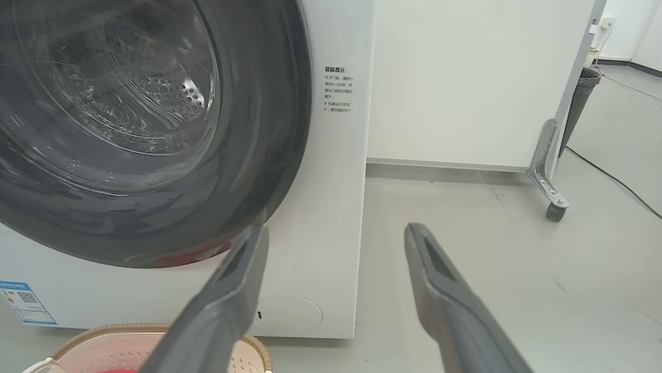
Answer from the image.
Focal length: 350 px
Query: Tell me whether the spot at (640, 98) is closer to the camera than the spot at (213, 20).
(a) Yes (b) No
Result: b
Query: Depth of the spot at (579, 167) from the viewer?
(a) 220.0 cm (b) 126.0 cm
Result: b
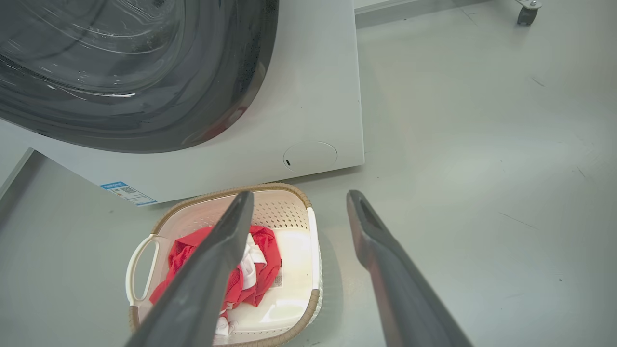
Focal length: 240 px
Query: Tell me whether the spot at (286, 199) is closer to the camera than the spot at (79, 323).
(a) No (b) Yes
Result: b
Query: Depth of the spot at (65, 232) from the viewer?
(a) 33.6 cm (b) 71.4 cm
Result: b
